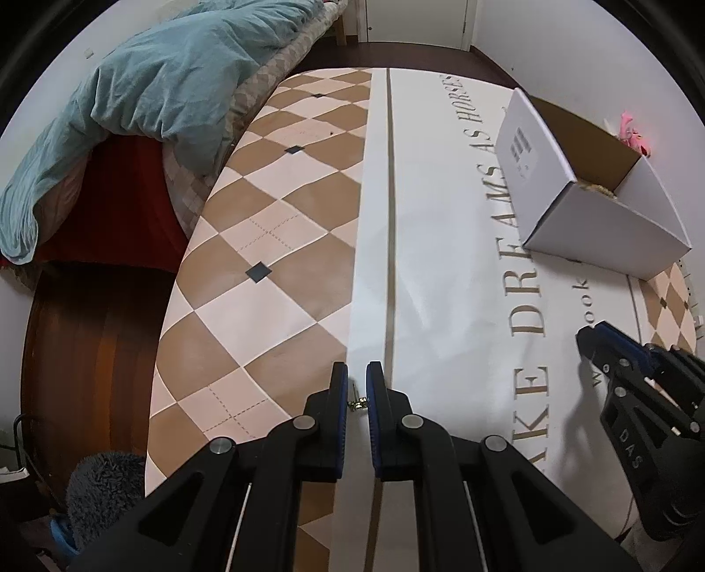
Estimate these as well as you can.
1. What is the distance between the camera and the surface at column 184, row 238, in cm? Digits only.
34.9
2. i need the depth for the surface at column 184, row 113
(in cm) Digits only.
19.2
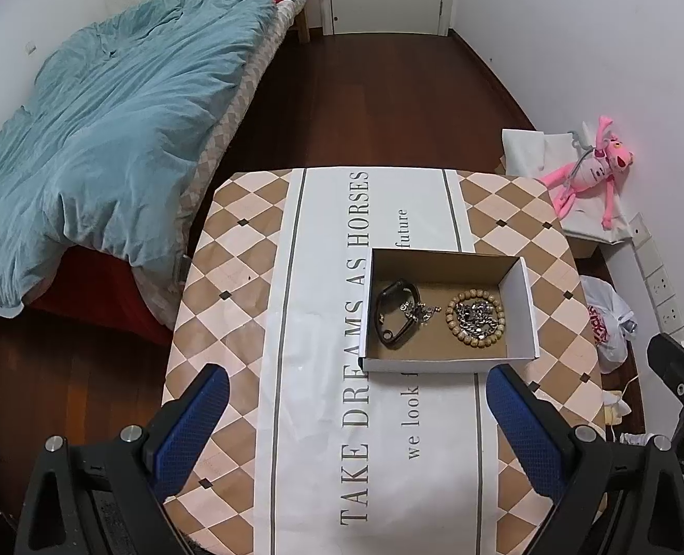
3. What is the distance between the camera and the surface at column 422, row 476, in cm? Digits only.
28.4
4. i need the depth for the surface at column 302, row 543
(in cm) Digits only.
25.2
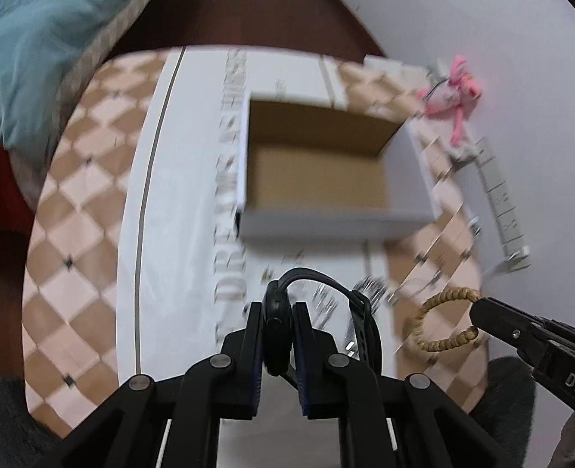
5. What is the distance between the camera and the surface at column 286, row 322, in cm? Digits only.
9.7
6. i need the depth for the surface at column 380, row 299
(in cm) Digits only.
25.5
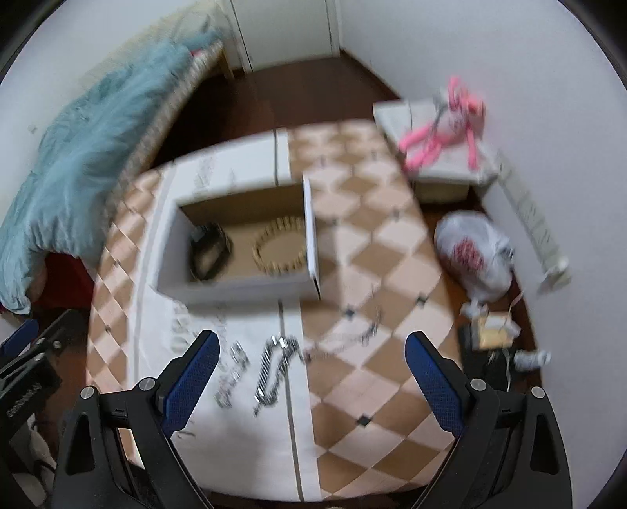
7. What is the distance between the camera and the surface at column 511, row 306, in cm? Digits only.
59.6
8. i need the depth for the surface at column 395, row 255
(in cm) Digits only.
28.1
